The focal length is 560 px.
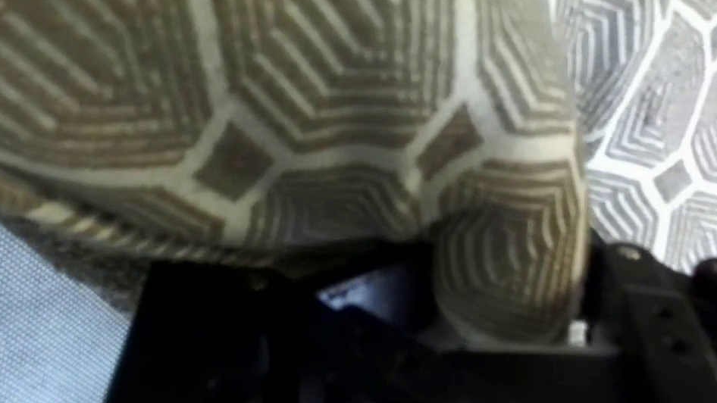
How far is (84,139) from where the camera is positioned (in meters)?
0.078

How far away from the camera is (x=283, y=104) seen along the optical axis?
3.16 inches

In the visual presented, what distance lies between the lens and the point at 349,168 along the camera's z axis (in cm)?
8.8

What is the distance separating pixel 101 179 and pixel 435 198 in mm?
52

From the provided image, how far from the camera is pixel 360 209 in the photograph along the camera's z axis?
0.312 feet

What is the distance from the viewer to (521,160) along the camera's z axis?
0.294ft

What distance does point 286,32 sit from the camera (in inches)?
2.94

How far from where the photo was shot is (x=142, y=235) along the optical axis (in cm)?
9.2

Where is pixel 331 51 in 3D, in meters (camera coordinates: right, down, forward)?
(-0.004, -0.021, 0.077)

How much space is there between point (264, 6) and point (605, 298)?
3.38 inches

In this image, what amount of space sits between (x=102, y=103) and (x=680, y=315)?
99mm

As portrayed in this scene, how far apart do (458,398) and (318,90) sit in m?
0.047

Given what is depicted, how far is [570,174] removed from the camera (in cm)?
9.5

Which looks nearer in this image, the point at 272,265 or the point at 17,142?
the point at 17,142

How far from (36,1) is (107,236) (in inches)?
1.45

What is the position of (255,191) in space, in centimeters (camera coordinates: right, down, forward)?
(-1.7, -0.2, 9.0)

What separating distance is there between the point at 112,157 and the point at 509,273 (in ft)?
0.232

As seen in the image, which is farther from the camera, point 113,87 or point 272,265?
point 272,265

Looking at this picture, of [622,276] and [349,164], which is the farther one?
[622,276]

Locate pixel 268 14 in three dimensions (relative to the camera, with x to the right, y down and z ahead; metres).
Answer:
(-0.012, -0.025, 0.073)

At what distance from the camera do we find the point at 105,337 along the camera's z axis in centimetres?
18.8
